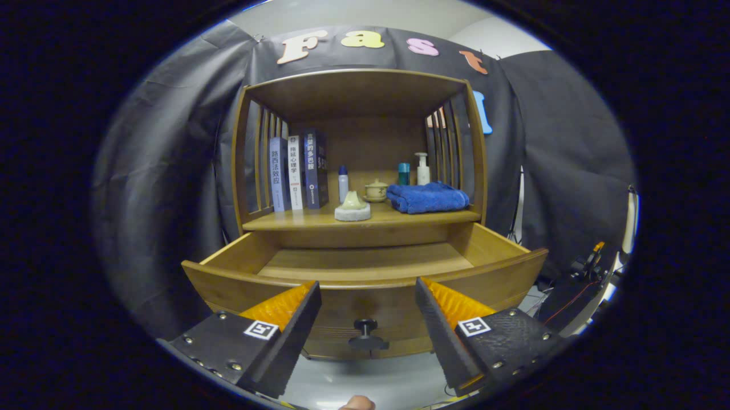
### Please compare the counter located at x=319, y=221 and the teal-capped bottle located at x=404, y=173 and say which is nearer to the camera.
the counter

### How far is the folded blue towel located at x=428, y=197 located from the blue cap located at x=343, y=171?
30.9 cm

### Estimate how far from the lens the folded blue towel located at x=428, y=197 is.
39.7 cm

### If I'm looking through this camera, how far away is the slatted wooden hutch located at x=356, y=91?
40.9 cm

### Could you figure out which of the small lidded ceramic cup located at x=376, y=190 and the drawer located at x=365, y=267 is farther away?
the small lidded ceramic cup

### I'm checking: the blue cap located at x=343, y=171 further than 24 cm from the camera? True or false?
true

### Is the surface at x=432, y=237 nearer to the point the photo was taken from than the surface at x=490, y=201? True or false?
true

